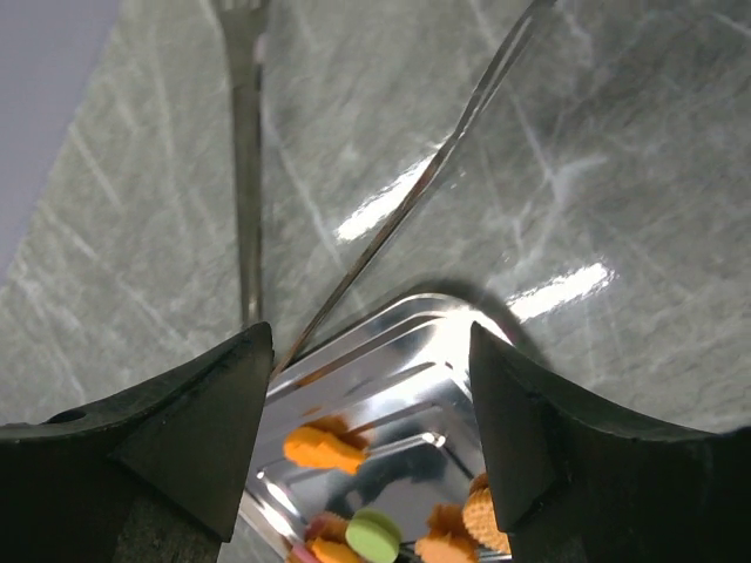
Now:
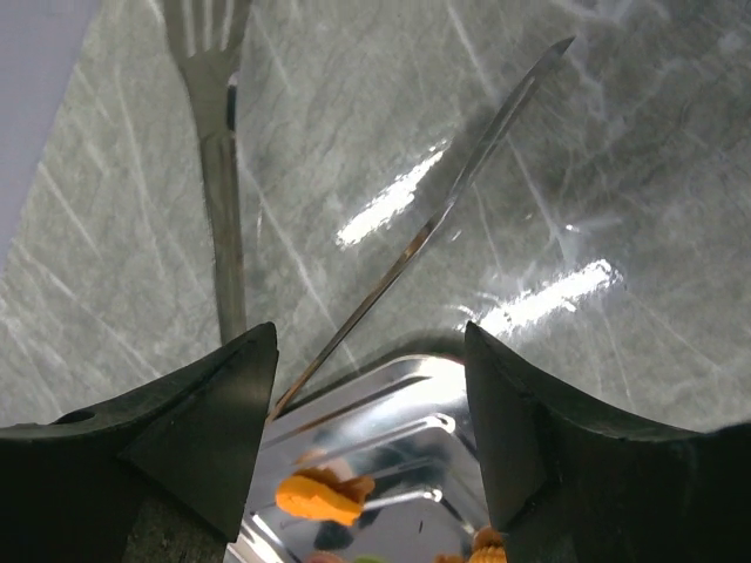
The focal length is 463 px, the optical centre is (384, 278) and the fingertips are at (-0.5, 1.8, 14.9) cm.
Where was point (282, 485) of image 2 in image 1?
[289, 435]
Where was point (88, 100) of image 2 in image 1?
[123, 61]
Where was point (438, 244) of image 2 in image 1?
[442, 189]
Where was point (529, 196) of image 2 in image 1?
[526, 140]
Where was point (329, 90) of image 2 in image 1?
[348, 46]
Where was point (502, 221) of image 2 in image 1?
[501, 164]
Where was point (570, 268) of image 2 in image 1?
[562, 206]
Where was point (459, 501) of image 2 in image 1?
[460, 446]
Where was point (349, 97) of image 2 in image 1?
[366, 52]
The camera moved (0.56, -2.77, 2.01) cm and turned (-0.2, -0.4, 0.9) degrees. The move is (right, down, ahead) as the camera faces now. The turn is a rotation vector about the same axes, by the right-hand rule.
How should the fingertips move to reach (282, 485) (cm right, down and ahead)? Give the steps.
Same point in image 1: (289, 435)
Lens distortion: small
With the camera's turn undone = (289, 435) rotated by (0.2, 0.4, -0.9) degrees = (295, 434)
Disparity in y = 434 - 485 = -51 px
Pixels from centre = 434 - 278 = 156 px
Depth = (focal length * move down - pixels from centre * move ahead) / disparity = (463 * (-2.77) - 156 * 2.01) / (-51) = (-1282.51 - 313.56) / (-51) = -1596.07 / (-51) = 31.3 cm
Right of the camera = (x - centre x) * depth / focal length = (282 - 384) * 31.3 / 463 = -6.9 cm
Down from the camera = (y - centre y) * depth / focal length = (485 - 278) * 31.3 / 463 = 14.0 cm
Offset = (right, down, depth) - fingertips = (-6.9, 14.0, 31.3) - (-0.5, 1.8, 14.9) = (-6.4, 12.2, 16.4) cm
Between the fingers? no
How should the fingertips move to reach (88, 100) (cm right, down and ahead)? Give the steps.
Same point in image 1: (123, 61)
Lens distortion: small
With the camera's turn undone = (123, 61) rotated by (0.2, 0.4, -0.9) degrees = (123, 64)
Disparity in y = 64 - 100 = -36 px
Pixels from centre = 64 - 278 = -214 px
Depth = (focal length * move down - pixels from centre * move ahead) / disparity = (463 * (-2.77) - (-214) * 2.01) / (-36) = (-1282.51 - (-430.14)) / (-36) = -852.37 / (-36) = 23.7 cm
Right of the camera ~ -15.4 cm
Down from the camera ~ -9.3 cm
Offset = (right, down, depth) - fingertips = (-15.4, -9.3, 23.7) - (-0.5, 1.8, 14.9) = (-14.9, -11.1, 8.8) cm
Between the fingers? no
